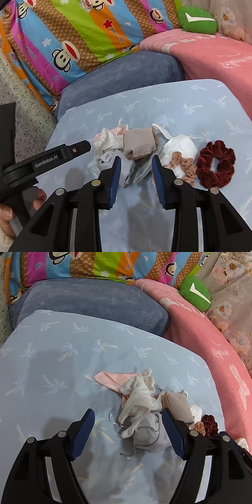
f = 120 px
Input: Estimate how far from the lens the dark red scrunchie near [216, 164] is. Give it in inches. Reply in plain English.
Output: Maybe 6.3in.
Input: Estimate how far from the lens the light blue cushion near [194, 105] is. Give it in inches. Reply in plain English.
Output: Maybe 10.5in.
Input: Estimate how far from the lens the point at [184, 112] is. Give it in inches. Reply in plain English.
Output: Maybe 10.3in.
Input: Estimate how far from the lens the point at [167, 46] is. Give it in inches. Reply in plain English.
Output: Maybe 21.3in.
